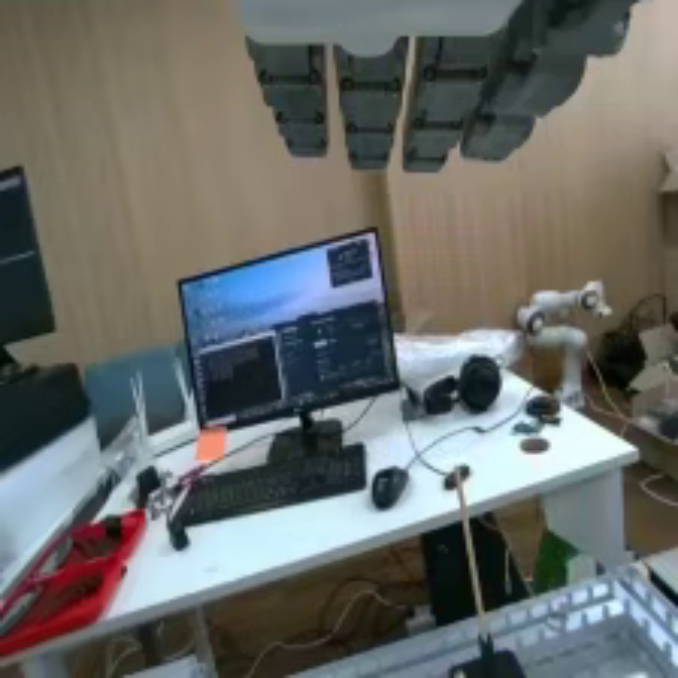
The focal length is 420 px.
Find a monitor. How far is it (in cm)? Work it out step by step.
Position in the image: (301, 331)
Edge pixels: (188, 351), (387, 311)
Size in pixels = sqrt((387 - 188)^2 + (351 - 311)^2) = 203 px
Physical size: about 53.3 cm
Depth = focal length * physical size / size in pixels = 420 * 53.3 / 203 = 110.3 cm
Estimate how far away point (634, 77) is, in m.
2.759
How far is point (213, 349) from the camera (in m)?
1.102
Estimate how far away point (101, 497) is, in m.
1.240
